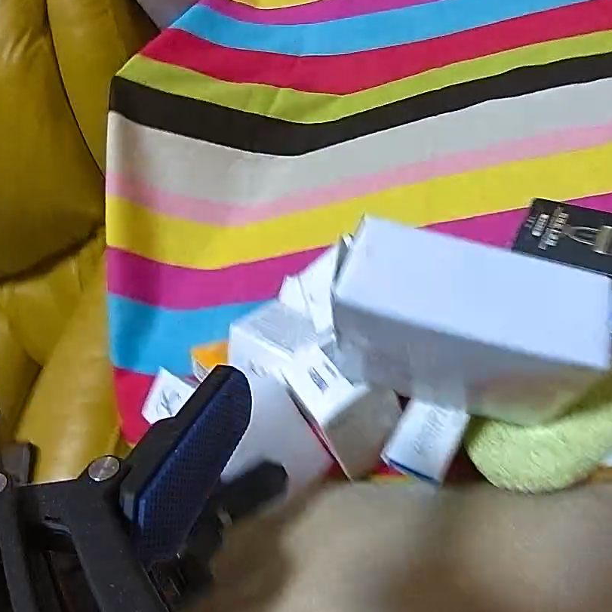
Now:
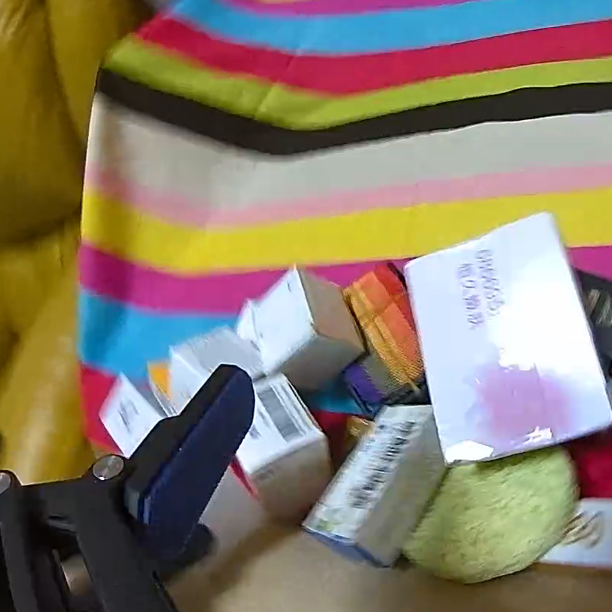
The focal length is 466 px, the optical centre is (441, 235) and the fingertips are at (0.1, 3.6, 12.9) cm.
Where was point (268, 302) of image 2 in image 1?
[310, 274]
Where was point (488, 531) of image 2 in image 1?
[540, 456]
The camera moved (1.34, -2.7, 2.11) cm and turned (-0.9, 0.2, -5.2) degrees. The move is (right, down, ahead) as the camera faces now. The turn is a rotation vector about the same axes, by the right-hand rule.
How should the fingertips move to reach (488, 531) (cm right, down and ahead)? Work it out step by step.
Same point in image 1: (540, 456)
Lens distortion: too large to triangulate
Estimated depth ≈ 14.8 cm
Right of the camera ≈ 1.7 cm
Down from the camera ≈ 11.0 cm
Offset = (right, down, depth) - fingertips = (1.7, 11.0, 14.8) - (0.1, 3.6, 12.9) = (1.6, 7.4, 1.9) cm
Between the fingers? no
